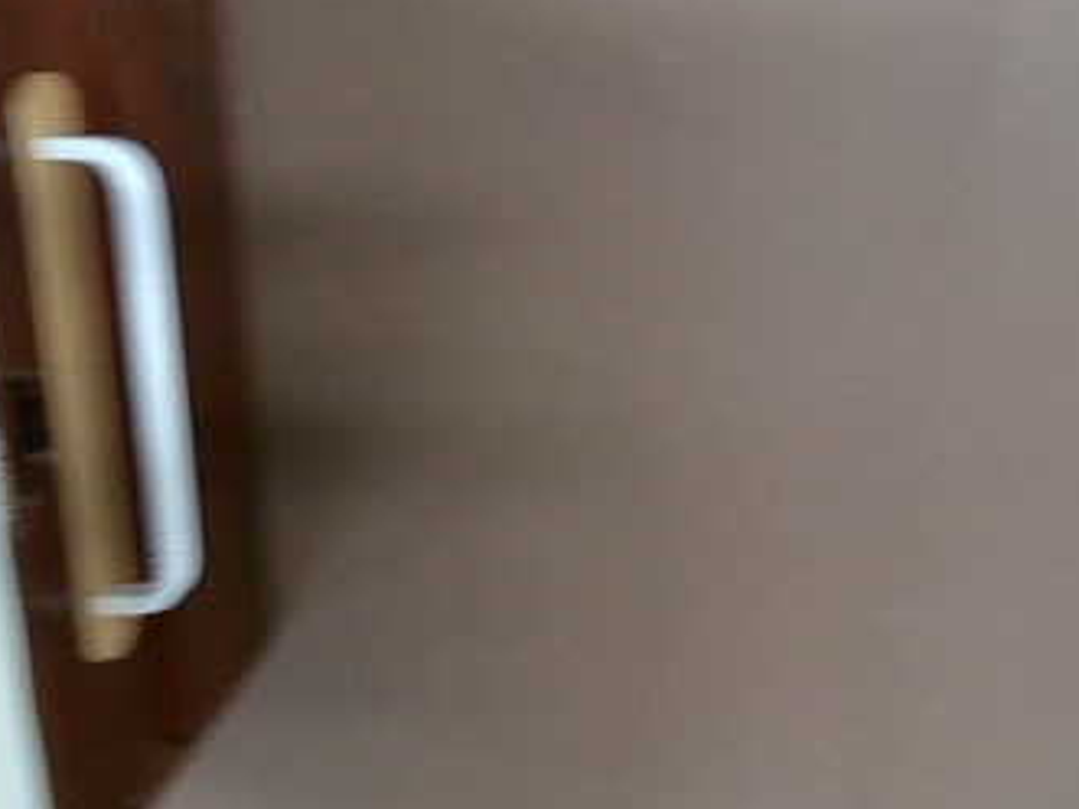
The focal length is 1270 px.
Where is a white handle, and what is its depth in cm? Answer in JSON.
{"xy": [141, 243], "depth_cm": 41.5}
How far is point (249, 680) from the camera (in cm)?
64.5
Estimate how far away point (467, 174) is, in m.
0.55
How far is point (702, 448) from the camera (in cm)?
57.6
